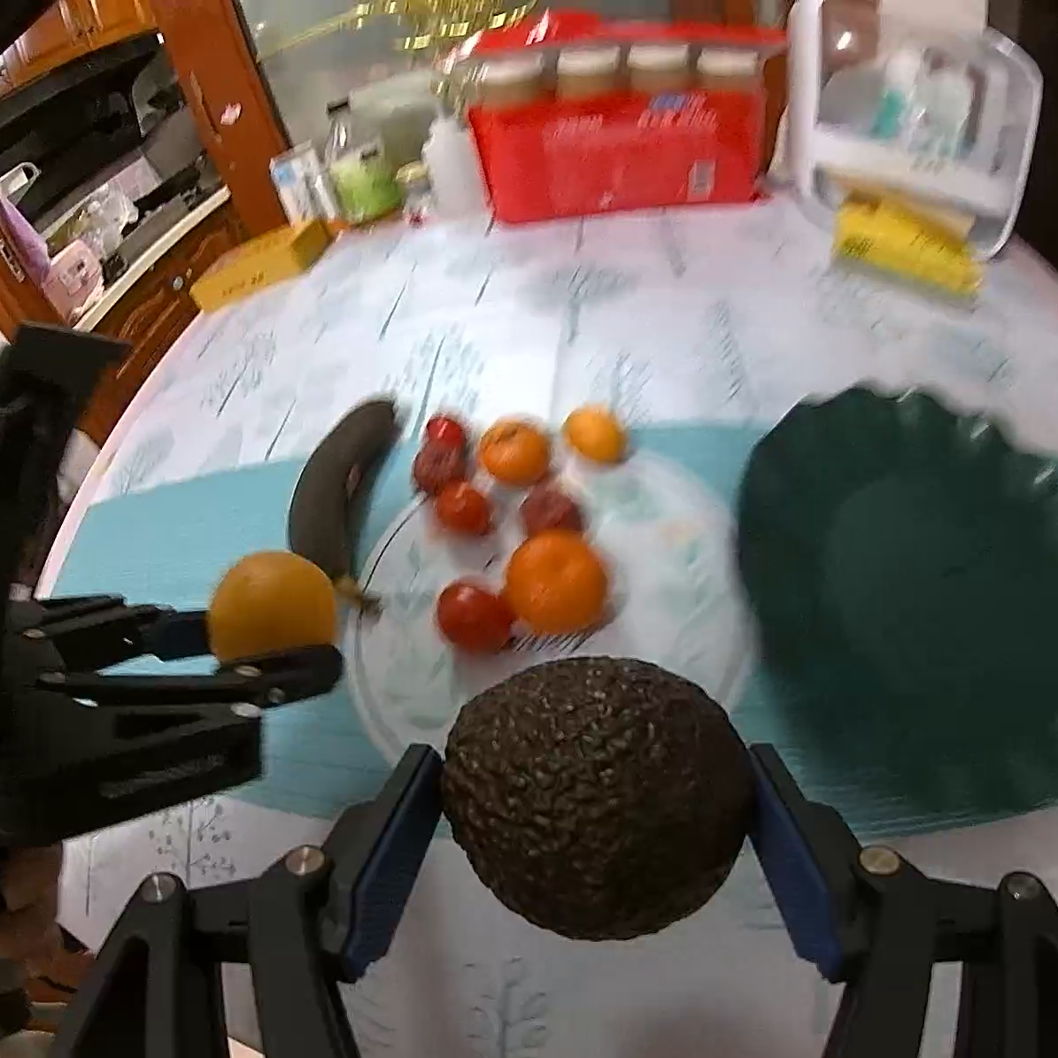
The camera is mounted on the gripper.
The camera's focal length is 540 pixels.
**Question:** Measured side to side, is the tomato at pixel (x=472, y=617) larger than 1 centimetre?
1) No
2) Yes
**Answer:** 2)

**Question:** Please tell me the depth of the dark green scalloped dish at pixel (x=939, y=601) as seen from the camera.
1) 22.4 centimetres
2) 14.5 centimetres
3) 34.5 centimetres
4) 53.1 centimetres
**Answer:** 1)

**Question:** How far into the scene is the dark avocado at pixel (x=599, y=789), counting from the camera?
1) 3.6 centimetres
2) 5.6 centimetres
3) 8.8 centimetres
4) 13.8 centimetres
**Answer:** 3)

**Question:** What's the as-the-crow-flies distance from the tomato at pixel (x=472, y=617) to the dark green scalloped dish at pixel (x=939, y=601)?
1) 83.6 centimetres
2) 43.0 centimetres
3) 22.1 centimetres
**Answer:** 3)

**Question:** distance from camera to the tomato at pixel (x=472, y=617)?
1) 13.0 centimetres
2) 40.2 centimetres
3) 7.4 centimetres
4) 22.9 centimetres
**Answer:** 4)

